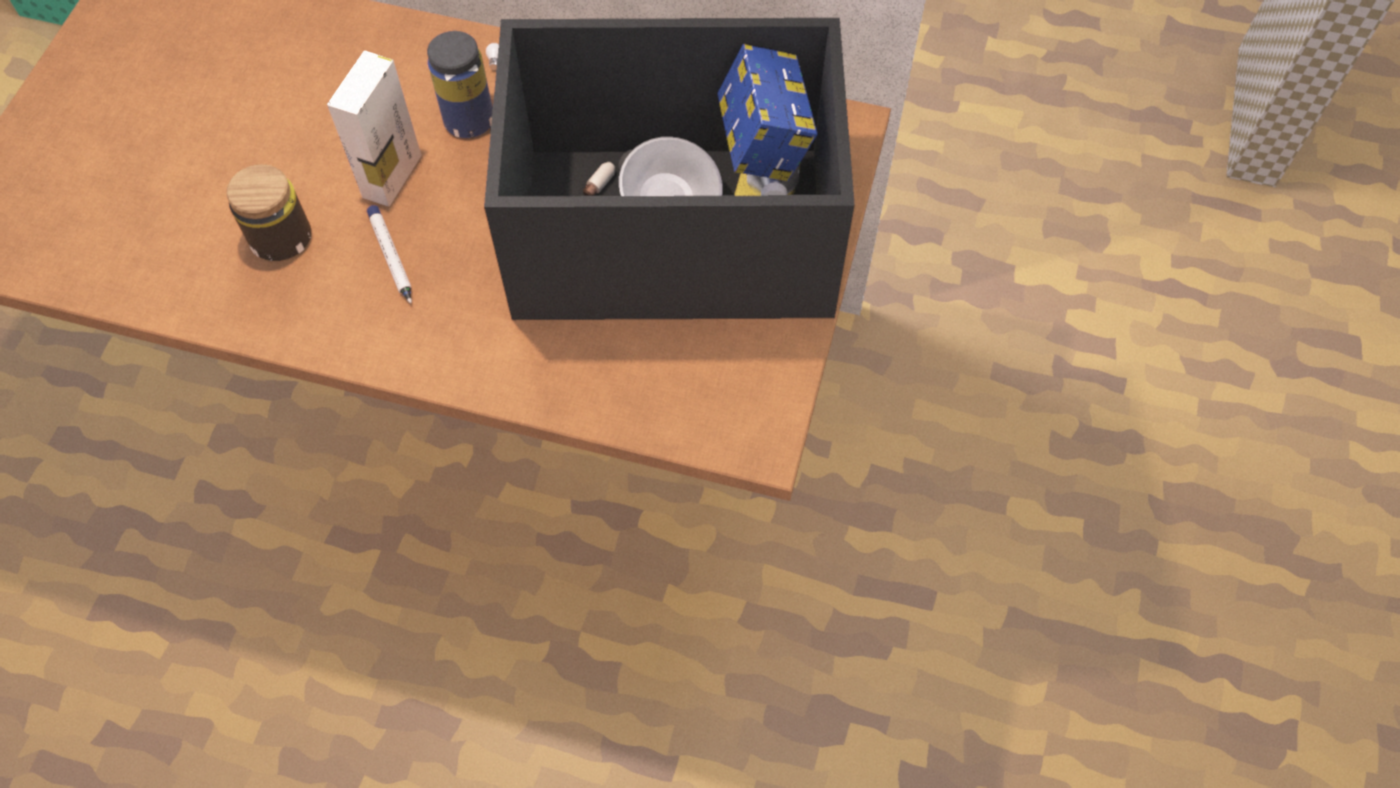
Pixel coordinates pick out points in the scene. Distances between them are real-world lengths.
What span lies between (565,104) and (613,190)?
12.1 centimetres

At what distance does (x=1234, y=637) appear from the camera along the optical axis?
79.90 inches

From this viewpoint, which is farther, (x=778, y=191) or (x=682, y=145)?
(x=682, y=145)

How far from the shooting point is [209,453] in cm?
218.2

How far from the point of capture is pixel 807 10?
1713 millimetres

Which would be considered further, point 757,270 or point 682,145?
point 682,145

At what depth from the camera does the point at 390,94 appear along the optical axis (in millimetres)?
1496

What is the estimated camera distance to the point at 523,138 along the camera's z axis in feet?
5.003

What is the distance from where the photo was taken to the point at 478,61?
1550 millimetres

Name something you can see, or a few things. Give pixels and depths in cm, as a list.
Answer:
- plug (599, 179): 158.2 cm
- jar (460, 84): 154.6 cm

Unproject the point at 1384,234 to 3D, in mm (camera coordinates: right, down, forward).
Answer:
(1277, -298, 2399)

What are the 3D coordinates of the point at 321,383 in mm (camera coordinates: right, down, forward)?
(-441, -12, 1497)

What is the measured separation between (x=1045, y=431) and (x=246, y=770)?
4.577 ft

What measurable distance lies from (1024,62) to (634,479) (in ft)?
3.943

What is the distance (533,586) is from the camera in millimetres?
2069

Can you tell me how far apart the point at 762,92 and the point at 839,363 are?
922 mm

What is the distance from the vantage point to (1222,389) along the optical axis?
2.242 metres

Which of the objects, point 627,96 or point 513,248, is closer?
point 513,248
